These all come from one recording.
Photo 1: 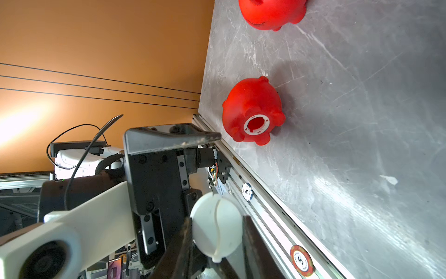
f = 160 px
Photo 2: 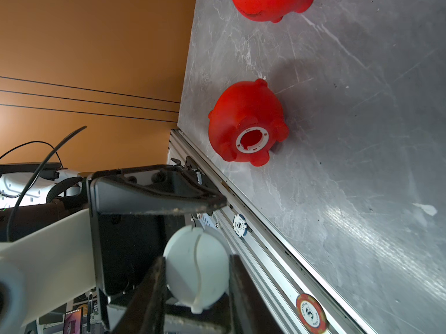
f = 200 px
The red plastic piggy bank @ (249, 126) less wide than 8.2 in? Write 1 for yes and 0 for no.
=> 1
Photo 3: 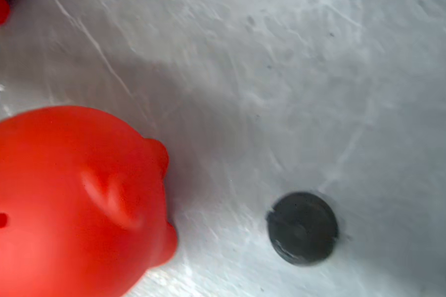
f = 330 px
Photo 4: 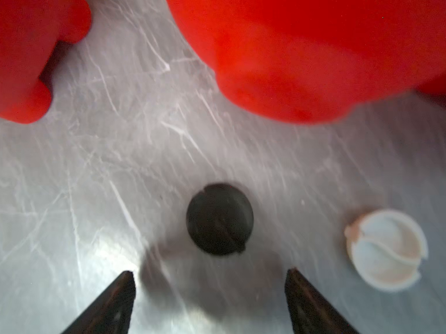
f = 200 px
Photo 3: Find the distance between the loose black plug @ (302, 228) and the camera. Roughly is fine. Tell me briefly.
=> Along the camera's viewing axis, the loose black plug @ (302, 228) is 7 in out.
